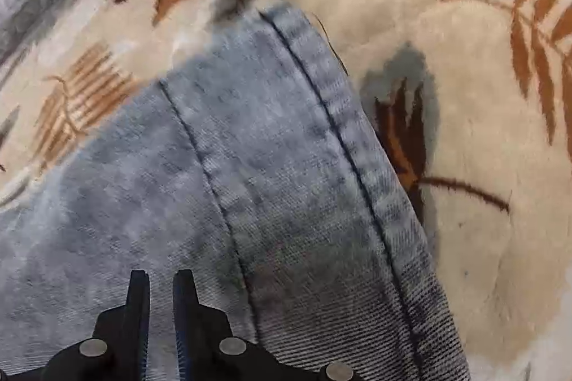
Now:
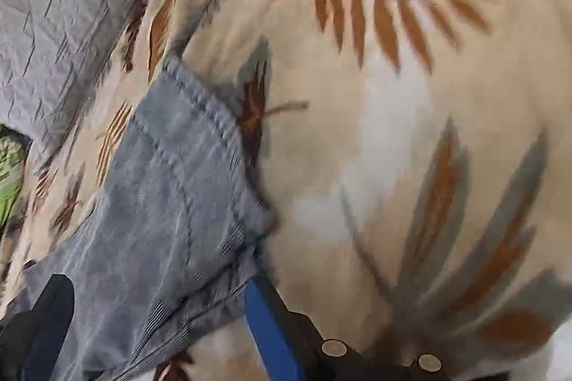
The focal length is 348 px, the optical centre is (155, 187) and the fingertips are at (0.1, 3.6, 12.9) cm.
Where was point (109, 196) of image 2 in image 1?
[67, 202]
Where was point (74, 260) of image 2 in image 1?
out of view
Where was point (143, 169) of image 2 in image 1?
[157, 184]
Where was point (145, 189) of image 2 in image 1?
[150, 224]
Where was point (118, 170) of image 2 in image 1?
[101, 165]
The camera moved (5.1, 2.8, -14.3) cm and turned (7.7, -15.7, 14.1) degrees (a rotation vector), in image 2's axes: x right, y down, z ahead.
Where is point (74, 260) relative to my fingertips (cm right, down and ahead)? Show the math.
Match in image 1: out of view, so can't triangulate
Depth by eye ~ 37.4 cm
Right of the camera ~ -9.0 cm
Down from the camera ~ 8.1 cm
Offset = (right, down, depth) - fingertips = (-9.0, 8.1, 37.4) - (0.1, 3.6, 12.9) = (-9.1, 4.5, 24.5) cm
Would the fingertips close on that exact spot? no
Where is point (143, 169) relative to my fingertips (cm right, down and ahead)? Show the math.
Match in image 1: (157, 184)
Lens distortion: small
Corrected for the turn = (157, 184) rotated by (-7.7, 15.7, -14.1) degrees = (260, 219)
Shift in x = 260 - 143 = 117 px
Pixels from centre = 260 - 155 = 105 px
Depth = (focal length * move right - pixels from centre * move ahead) / shift = (348 * 5.1 - 105 * (-14.3)) / 117 = (1774.8 - (-1501.5)) / 117 = 3276.3 / 117 = 28.0 cm
Right of the camera = (x - centre x) * depth / focal length = (143 - 155) * 28.0 / 348 = -1.0 cm
Down from the camera = (y - centre y) * depth / focal length = (169 - 187) * 28.0 / 348 = -1.4 cm
Offset = (right, down, depth) - fingertips = (-1.0, -1.4, 28.0) - (0.1, 3.6, 12.9) = (-1.1, -5.0, 15.1) cm
Would the fingertips close on that exact spot? no
